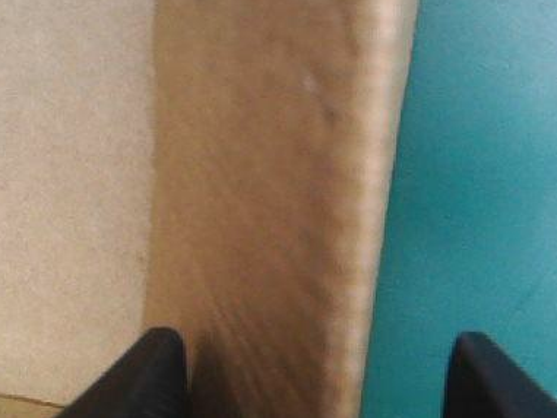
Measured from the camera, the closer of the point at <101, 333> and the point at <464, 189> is the point at <464, 189>.
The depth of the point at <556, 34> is 15.5 centimeters.
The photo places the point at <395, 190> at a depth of 17.3 centimeters.
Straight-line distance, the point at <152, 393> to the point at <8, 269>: 11.4 centimeters.
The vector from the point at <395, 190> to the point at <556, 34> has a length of 5.0 centimeters.
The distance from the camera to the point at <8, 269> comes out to 19.8 centimeters.
